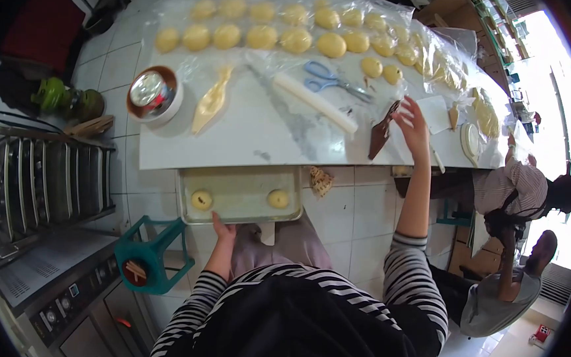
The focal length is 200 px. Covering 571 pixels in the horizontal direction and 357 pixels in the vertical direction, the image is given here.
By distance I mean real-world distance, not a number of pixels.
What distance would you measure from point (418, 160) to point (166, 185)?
1291 mm

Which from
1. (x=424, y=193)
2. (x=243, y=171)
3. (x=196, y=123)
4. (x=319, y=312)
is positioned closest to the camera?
(x=319, y=312)

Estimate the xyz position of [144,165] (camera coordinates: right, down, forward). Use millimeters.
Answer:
(-326, -33, 390)

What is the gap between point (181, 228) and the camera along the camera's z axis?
1.002 metres

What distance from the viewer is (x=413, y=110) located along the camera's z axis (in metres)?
0.354

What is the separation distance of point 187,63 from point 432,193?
57.30 inches

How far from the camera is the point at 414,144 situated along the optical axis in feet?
1.114

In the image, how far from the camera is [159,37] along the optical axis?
34.5 centimetres

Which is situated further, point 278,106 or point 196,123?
point 278,106

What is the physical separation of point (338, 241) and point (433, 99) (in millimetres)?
1139

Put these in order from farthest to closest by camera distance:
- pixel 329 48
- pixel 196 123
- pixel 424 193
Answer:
pixel 329 48 > pixel 196 123 > pixel 424 193

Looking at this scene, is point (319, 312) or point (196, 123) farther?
point (196, 123)

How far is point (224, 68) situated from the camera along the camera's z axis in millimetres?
383

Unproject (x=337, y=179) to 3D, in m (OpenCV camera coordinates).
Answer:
(0.348, 0.008, 1.327)

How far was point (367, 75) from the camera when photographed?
0.475 m

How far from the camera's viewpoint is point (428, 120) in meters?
0.516

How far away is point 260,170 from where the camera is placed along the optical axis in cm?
65.3

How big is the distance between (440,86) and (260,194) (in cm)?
77.1

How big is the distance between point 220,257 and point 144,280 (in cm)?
54.6

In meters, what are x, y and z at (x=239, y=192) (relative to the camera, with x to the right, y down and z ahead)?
(-0.145, 0.043, 0.635)

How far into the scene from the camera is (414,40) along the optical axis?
468 mm

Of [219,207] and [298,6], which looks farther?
[219,207]

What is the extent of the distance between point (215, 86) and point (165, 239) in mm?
840
